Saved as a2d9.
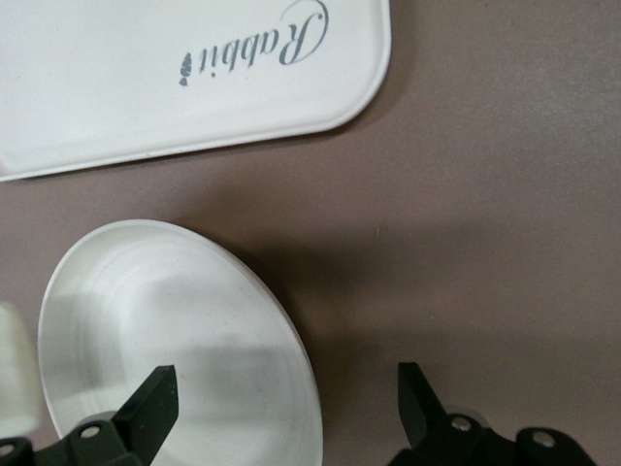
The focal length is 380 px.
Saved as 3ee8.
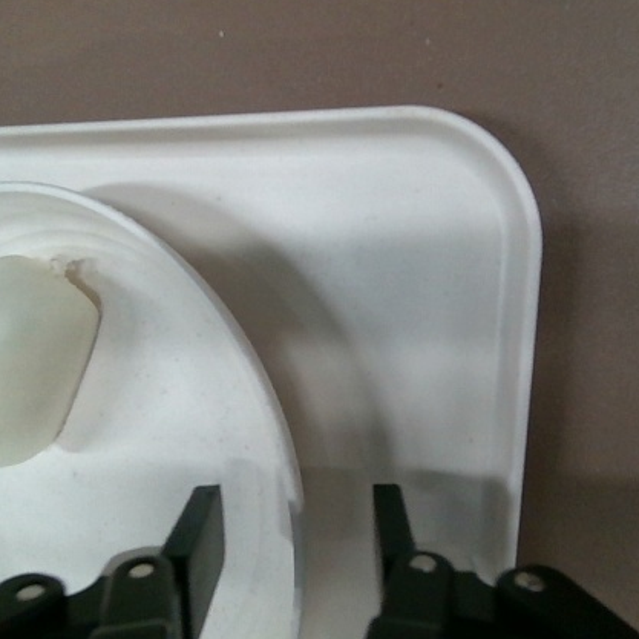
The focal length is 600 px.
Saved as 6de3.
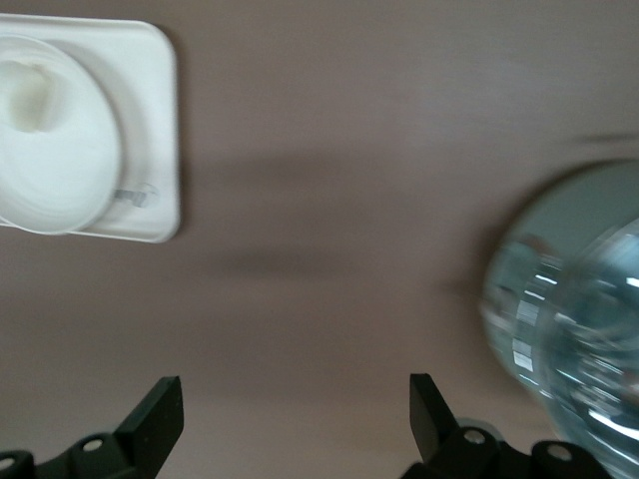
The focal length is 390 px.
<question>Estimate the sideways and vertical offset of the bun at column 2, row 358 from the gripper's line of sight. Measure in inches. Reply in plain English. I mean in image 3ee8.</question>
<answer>Slide 3 inches left and 2 inches up.</answer>
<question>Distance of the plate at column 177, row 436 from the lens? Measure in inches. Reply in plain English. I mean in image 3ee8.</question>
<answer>8 inches.</answer>
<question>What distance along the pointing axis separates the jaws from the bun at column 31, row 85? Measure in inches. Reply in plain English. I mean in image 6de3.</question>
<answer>Approximately 11 inches.</answer>
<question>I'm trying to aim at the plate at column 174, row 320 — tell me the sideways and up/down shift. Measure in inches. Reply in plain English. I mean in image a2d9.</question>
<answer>Move 3 inches left and 0 inches up to align with the plate at column 174, row 320.</answer>
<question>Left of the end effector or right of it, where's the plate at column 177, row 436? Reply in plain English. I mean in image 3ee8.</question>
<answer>Hmm, left.</answer>
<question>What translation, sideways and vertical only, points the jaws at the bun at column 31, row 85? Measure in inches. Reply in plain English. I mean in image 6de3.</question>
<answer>The offset is 12 inches left and 8 inches up.</answer>
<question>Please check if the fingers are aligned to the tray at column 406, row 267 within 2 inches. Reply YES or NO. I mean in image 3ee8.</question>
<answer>NO</answer>
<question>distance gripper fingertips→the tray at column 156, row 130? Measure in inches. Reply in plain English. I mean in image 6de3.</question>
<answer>The fingertips are 13 inches from the tray at column 156, row 130.</answer>
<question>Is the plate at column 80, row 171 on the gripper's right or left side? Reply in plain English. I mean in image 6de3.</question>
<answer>Should be left.</answer>
